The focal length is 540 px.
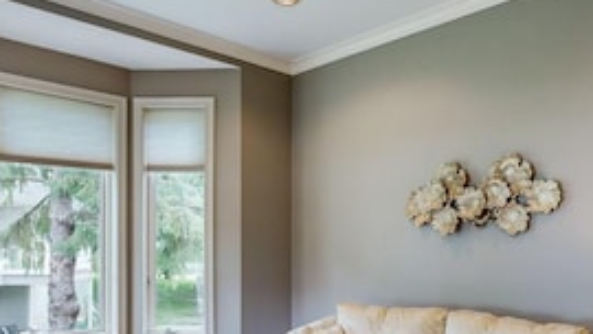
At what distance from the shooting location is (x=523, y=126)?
10.5 ft

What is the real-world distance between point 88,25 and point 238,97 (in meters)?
1.22

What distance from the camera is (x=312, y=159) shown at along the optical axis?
14.6 feet

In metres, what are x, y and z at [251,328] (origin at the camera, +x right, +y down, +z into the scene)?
(-0.36, 1.30, 4.13)

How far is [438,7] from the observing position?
3643mm

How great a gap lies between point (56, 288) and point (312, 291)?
1954 millimetres

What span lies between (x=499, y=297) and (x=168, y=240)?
2.50 metres

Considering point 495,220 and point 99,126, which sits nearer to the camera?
point 495,220

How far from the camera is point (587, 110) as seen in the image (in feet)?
9.69

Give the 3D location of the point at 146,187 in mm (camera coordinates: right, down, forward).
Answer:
(-1180, 191, 4237)

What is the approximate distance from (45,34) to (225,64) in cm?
126

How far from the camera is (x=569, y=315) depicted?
2870 millimetres

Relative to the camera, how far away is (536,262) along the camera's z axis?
3039 mm

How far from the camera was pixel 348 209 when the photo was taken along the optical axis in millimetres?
4127

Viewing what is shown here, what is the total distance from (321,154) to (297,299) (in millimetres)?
1224

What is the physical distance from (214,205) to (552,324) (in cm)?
254

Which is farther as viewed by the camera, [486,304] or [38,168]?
[38,168]

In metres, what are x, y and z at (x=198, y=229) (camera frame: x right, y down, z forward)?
(-0.78, 0.52, 4.25)

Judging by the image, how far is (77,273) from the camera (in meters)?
3.95

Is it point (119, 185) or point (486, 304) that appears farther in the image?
point (119, 185)

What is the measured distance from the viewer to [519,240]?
313 cm
